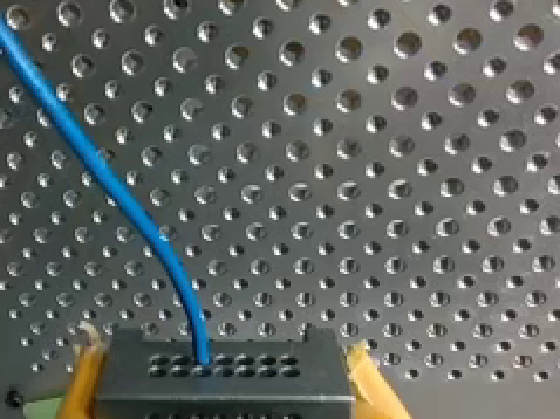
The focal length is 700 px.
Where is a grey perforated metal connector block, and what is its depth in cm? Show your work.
Pixel: (270, 396)
Edge pixels: (97, 388), (350, 388)
Span in pixels = 350 − 97 = 253 px
True span ≈ 4.0 cm
Depth = focal length × true span / span in pixels = 700 × 4.0 / 253 = 11.1 cm
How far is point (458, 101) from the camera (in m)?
0.26
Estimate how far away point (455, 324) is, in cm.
33.0
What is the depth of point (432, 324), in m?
0.33
